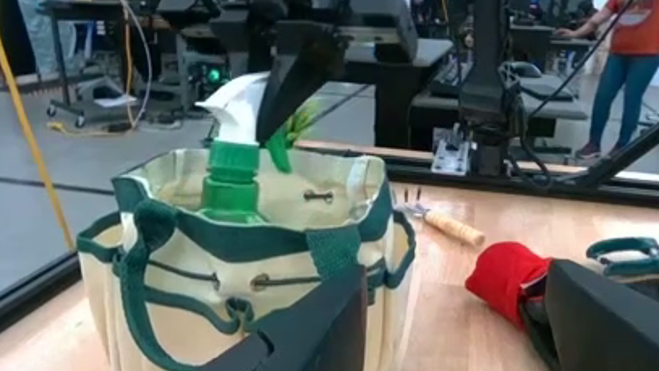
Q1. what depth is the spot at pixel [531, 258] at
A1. The spot at pixel [531, 258] sits about 415 mm away.

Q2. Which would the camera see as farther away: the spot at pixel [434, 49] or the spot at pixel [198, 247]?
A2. The spot at pixel [434, 49] lies farther out.

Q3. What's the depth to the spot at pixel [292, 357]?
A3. About 68 mm.

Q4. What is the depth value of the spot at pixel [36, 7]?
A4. Somewhere near 4517 mm.

